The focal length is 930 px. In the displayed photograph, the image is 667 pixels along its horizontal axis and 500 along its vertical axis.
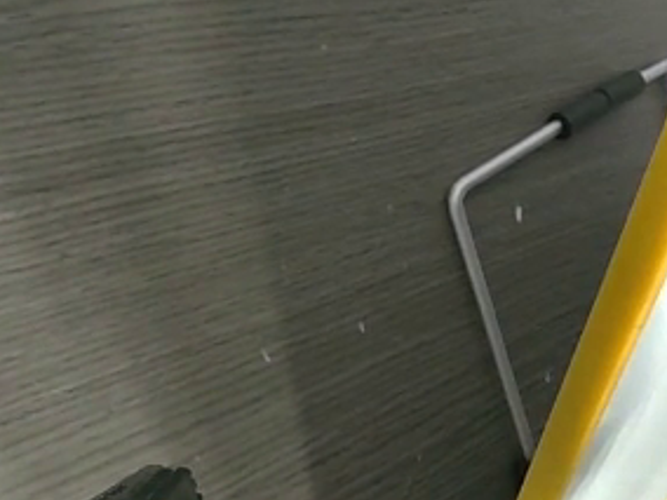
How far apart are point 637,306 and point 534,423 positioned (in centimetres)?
23.2

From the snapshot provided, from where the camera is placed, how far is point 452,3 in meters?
0.297

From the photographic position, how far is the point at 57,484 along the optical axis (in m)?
0.214

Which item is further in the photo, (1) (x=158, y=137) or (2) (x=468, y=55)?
(2) (x=468, y=55)

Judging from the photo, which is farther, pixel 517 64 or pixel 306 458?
pixel 517 64

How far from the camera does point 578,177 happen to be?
34.3cm

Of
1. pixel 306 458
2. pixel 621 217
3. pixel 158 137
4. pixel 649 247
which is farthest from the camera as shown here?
pixel 621 217

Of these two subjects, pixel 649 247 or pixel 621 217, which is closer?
pixel 649 247

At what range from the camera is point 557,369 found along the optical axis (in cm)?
33.7

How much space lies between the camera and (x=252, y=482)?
9.77 inches

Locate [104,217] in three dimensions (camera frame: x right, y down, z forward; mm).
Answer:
(-51, -7, 223)

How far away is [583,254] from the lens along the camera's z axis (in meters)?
0.346

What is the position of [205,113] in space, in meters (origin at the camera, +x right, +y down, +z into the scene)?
(-0.030, -0.033, 0.240)

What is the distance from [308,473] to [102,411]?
6.6 centimetres

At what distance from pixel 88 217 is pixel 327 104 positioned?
77 mm

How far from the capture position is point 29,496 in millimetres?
210

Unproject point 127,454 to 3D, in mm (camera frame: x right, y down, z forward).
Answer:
(-49, 49, 225)

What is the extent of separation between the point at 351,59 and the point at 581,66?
11.4cm

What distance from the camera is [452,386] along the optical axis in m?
0.299

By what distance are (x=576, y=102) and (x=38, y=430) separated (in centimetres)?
21.9

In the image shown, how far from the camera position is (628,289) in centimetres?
10.5

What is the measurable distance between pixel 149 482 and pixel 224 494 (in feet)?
0.347

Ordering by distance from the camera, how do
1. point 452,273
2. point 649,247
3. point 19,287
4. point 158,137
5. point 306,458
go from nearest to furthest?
point 649,247, point 19,287, point 158,137, point 306,458, point 452,273
